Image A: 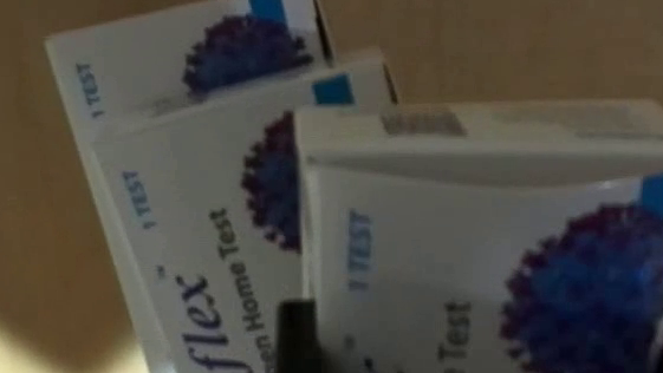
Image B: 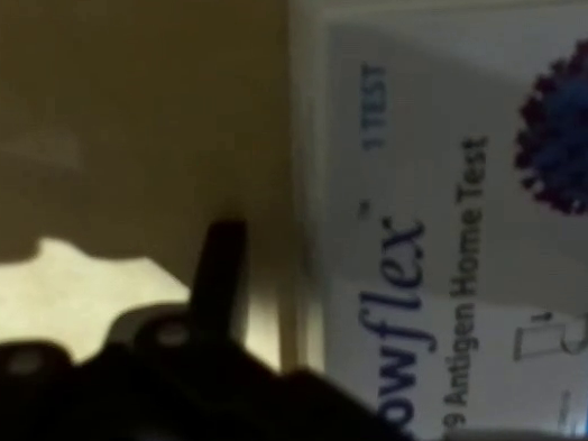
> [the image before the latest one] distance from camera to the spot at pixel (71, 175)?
The camera is 24.5 cm from the spot at pixel (71, 175).
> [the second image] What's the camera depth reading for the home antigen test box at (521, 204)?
Depth: 13.7 cm.
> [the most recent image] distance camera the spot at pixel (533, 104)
I'd say 12.9 cm.
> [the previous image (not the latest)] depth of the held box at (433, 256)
About 13.0 cm from the camera.
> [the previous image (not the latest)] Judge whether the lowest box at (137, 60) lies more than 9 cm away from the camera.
Yes
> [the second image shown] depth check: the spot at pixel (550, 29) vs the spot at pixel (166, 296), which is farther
The more distant is the spot at pixel (166, 296).
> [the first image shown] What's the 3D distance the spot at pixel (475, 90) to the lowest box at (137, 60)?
Estimated: 9.3 cm.
